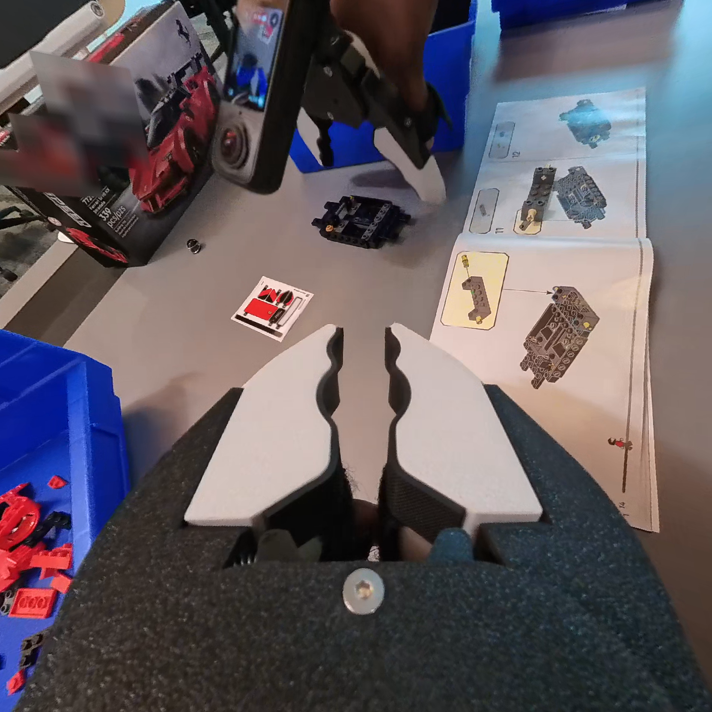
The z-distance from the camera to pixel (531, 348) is 22.2 centimetres.
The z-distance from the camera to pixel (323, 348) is 11.1 centimetres.
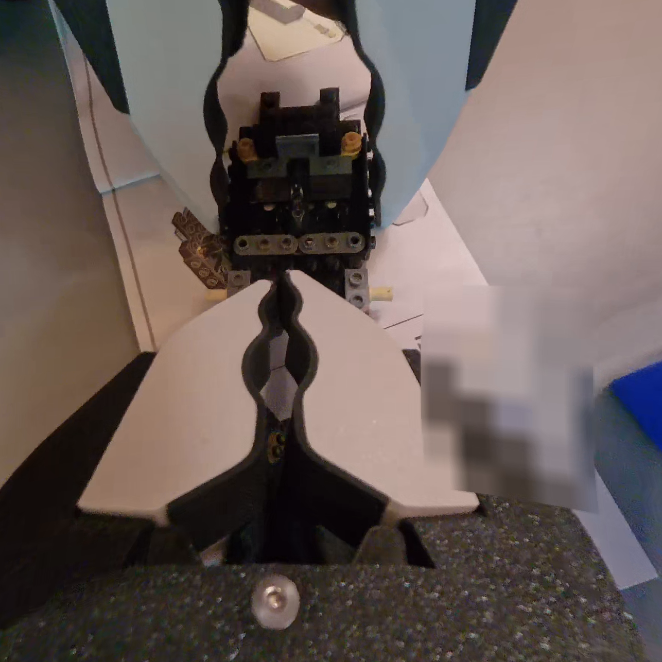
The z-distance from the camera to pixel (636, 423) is 14.7 centimetres.
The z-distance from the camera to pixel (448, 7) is 9.3 centimetres.
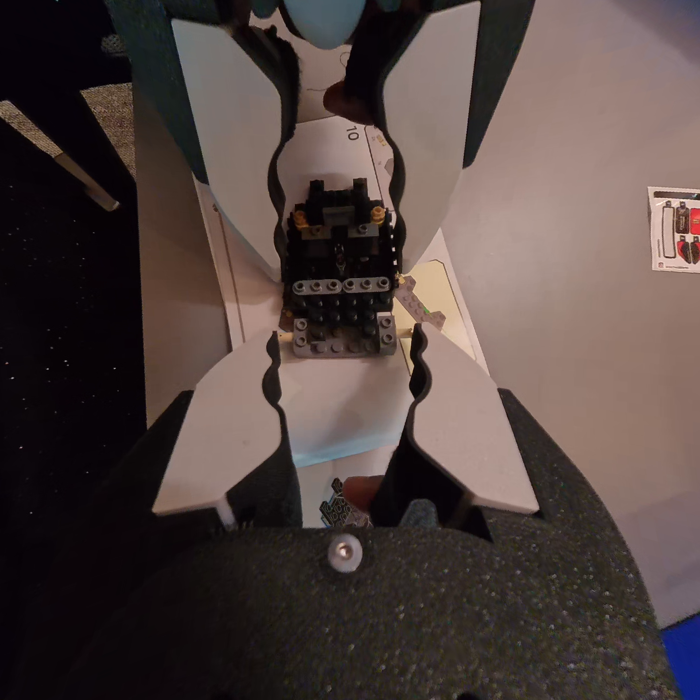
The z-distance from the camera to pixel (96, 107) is 87.5 centimetres.
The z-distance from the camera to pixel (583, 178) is 17.9 centimetres.
